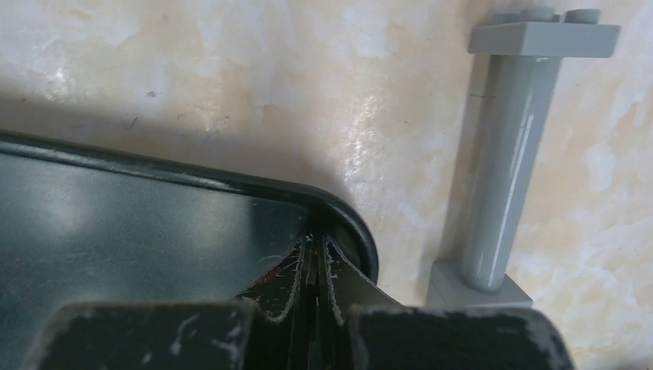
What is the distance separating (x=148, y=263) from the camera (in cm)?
14.6

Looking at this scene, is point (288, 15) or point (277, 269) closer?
point (277, 269)

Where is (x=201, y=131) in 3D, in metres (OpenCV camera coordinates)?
(-0.048, -0.020, 0.130)

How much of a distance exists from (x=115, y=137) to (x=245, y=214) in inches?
2.22

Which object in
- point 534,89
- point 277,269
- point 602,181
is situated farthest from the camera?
point 602,181

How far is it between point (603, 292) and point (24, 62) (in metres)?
0.290

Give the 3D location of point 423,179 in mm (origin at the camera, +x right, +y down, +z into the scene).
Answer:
(42, -3, 150)

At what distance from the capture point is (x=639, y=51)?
142 millimetres

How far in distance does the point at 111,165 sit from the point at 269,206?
59 mm

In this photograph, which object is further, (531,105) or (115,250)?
(115,250)

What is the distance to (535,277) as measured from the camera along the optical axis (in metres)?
0.181

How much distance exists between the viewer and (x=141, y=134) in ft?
0.419

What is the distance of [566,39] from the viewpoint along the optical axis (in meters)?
0.104

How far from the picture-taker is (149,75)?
121 millimetres

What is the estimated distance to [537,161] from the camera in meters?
0.155

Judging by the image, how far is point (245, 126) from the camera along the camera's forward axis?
13.2cm

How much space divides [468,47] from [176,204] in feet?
0.430
